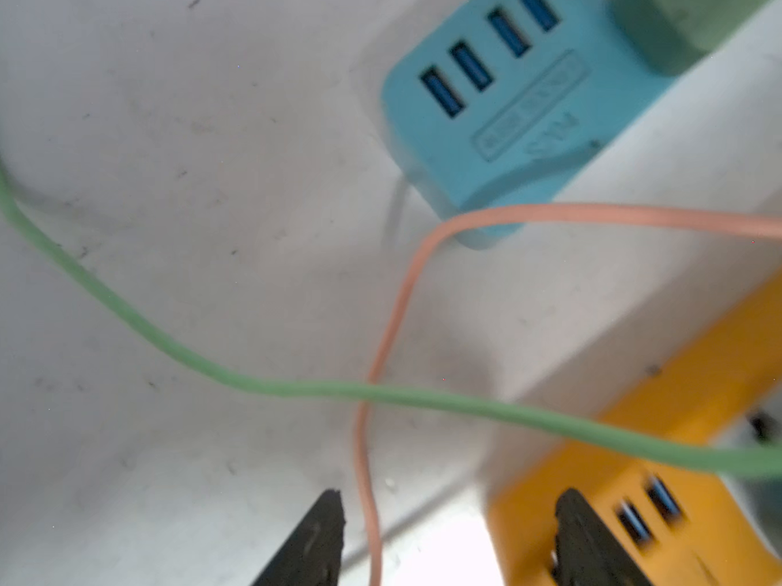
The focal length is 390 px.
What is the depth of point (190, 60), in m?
0.12
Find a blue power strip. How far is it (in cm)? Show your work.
Position in the image: (528, 81)
Edges: (448, 17), (580, 168)
Size in the image = √((580 - 448)² + (168 - 17)²) = 201 px
Real size ≈ 4.7 cm
Distance = focal length · real size / size in the image = 390 · 4.7 / 201 = 9.1 cm
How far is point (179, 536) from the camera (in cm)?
12.1
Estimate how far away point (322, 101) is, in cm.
12.2
